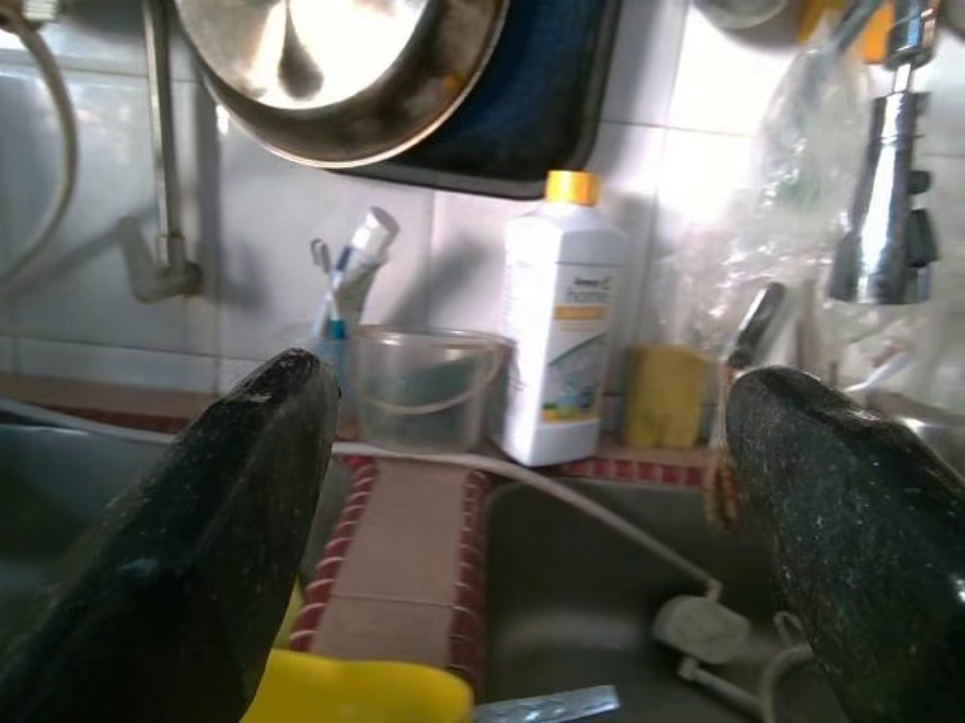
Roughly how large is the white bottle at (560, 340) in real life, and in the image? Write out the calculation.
Real span ≈ 22.5 cm
Edges: (553, 463), (570, 173)
Span in pixels = √((570 − 553)² + (463 − 173)²) = 290 px
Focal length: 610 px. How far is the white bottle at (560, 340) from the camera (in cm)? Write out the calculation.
Distance = focal length × real span / span in pixels = 610 × 22.5 / 290 = 47.3 cm
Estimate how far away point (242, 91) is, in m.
0.452
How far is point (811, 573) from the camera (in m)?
0.078
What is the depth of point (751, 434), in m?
0.096
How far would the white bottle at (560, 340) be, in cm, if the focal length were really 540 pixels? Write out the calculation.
Distance = focal length × real span / span in pixels = 540 × 22.5 / 290 = 41.9 cm
